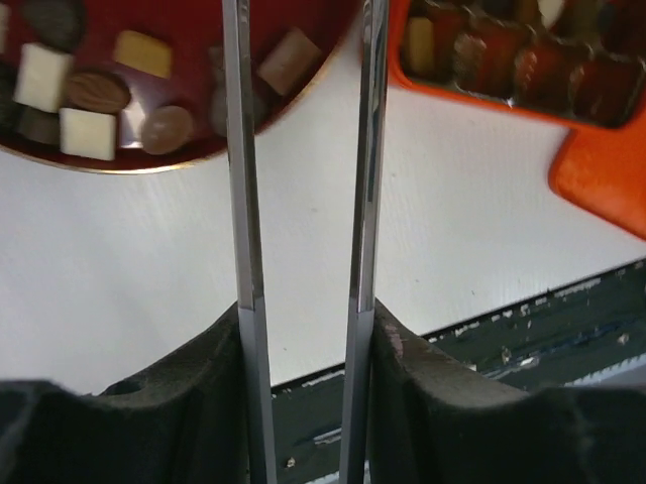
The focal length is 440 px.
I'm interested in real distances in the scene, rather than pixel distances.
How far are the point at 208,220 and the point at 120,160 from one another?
72mm

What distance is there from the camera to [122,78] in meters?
0.259

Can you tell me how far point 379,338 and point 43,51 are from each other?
252 millimetres

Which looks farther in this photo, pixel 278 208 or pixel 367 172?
pixel 278 208

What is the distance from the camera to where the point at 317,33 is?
0.271 meters

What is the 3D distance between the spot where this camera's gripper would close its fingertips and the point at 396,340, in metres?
0.055

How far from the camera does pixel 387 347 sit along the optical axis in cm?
9.4

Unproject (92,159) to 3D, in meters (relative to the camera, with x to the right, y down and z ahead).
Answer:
(-0.140, -0.050, 0.260)

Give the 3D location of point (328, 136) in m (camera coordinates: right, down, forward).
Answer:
(0.004, -0.074, 0.307)

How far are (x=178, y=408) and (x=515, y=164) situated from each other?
1.141 ft

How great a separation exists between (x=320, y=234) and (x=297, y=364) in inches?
4.74

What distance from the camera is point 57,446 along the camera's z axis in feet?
0.114

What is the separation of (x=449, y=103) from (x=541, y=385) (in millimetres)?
304

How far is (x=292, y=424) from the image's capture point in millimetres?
394

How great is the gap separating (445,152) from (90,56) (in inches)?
9.69

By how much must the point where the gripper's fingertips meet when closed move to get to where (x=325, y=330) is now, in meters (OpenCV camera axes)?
(0.007, 0.055, 0.219)

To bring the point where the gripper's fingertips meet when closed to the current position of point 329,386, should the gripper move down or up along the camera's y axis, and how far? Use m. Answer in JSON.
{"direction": "down", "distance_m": 0.110}

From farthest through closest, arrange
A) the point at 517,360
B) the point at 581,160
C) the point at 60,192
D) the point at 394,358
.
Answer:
the point at 517,360 → the point at 581,160 → the point at 60,192 → the point at 394,358

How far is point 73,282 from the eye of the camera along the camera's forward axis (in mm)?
307

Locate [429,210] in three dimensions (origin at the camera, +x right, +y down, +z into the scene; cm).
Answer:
(8.4, -2.5, 34.6)

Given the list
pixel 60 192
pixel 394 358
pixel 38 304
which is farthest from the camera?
pixel 38 304

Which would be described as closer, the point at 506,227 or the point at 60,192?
the point at 60,192

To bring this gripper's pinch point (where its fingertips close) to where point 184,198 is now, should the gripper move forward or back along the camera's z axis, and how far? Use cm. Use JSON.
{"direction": "forward", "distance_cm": 15.2}

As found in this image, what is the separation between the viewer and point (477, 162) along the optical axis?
1.114 ft

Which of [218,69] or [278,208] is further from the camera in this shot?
[278,208]

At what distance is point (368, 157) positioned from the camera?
0.336ft

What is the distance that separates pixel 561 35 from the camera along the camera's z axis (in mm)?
283
